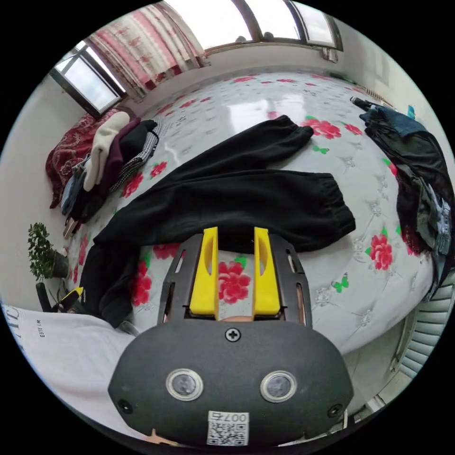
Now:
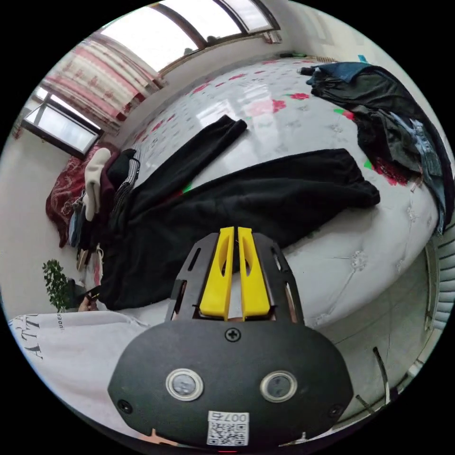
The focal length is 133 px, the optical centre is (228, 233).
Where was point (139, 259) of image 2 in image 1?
[139, 256]
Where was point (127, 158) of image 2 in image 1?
[146, 130]
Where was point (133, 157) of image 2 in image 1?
[152, 130]
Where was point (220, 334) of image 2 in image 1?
on the gripper
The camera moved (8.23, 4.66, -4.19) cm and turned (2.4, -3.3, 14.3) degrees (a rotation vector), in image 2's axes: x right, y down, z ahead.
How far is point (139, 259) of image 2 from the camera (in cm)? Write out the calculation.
In image 1: (139, 256)
Lens distortion: too large to triangulate
Estimated depth ≈ 35.3 cm
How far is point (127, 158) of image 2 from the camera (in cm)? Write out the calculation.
In image 1: (146, 130)
Lens distortion: too large to triangulate
Estimated depth ≈ 57.4 cm
